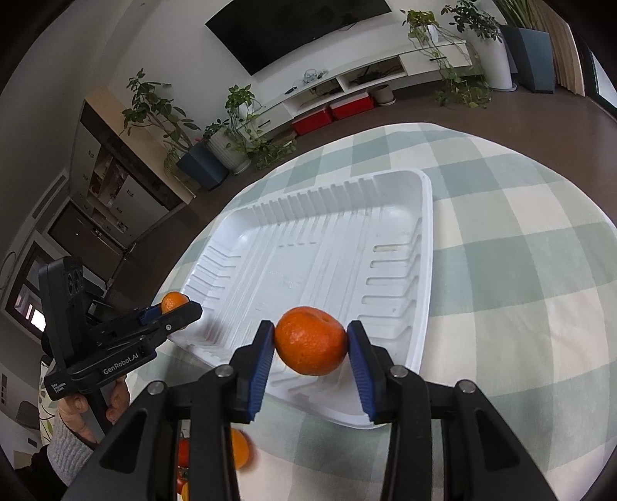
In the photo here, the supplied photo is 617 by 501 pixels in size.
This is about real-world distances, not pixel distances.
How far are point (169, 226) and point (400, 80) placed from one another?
126.01 inches

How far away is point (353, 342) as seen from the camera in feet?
0.321

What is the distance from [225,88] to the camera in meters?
1.725

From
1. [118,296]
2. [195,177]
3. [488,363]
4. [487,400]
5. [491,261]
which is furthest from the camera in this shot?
[118,296]

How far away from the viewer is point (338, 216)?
24.1 cm

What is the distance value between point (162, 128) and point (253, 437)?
301.9 cm

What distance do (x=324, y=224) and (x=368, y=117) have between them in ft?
6.086

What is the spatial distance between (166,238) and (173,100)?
66.97 inches

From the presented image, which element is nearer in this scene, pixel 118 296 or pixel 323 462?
pixel 323 462

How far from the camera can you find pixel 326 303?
18.6cm

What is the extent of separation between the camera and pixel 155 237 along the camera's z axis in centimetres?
296.2

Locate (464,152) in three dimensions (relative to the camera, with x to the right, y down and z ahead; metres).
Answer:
(0.167, -0.123, 0.191)

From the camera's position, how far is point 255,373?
2.97 inches

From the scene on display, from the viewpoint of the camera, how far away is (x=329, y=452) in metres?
0.113

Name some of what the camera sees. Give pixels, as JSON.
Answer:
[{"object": "red tomato", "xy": [183, 453]}]

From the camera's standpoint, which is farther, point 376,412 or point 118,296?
point 118,296

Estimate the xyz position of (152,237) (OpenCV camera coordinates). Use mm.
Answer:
(-2476, -456, 3129)

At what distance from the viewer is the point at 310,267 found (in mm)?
220
